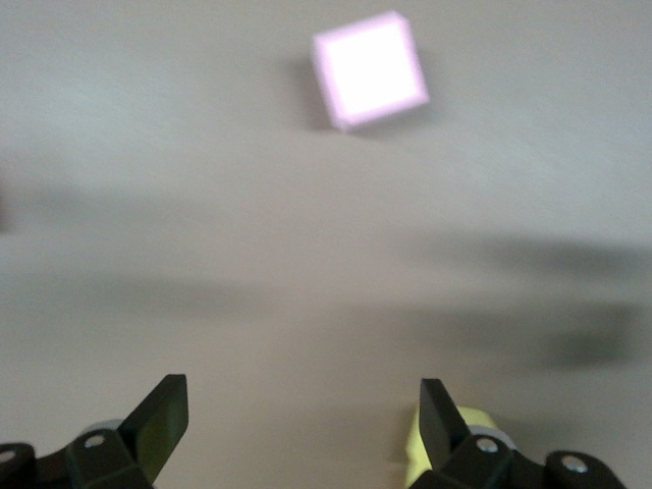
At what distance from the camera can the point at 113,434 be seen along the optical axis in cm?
10.8

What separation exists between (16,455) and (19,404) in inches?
15.04

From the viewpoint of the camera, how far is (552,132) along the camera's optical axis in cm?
35.2

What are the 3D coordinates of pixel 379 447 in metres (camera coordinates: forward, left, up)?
(0.405, -0.052, -0.205)

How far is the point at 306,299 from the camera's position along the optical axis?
37.3 centimetres

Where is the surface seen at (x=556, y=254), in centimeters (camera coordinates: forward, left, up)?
(37.2, -21.6, -0.5)

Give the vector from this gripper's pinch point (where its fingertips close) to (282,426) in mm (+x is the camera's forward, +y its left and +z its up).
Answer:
(233, 37, -117)

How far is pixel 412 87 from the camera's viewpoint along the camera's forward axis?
0.284m

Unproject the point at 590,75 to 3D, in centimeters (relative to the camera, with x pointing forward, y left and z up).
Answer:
(34.4, -23.0, 15.2)

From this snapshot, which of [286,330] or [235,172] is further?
[286,330]

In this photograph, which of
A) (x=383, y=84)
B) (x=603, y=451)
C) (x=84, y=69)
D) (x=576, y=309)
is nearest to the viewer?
(x=383, y=84)

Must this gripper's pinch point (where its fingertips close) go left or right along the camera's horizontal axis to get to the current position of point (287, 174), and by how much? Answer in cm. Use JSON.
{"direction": "left", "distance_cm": 2.6}

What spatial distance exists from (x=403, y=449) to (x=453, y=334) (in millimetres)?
134

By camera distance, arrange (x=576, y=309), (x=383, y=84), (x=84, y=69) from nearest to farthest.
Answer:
(x=383, y=84)
(x=84, y=69)
(x=576, y=309)

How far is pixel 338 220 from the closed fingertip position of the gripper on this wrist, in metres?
0.216

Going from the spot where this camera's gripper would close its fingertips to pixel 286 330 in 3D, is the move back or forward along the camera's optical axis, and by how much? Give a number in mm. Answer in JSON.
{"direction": "forward", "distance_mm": 214}

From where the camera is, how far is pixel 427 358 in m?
0.388

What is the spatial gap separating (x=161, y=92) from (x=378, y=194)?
0.681 feet

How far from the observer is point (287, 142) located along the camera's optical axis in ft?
1.137

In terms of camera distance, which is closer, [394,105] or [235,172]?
[394,105]

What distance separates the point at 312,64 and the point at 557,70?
0.704 feet

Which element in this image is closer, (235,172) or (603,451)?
(235,172)

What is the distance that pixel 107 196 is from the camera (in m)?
0.351

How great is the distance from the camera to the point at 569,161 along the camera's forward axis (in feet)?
1.170

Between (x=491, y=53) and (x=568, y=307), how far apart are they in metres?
0.248

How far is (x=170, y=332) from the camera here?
0.376 m

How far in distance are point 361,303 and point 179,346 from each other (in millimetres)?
179
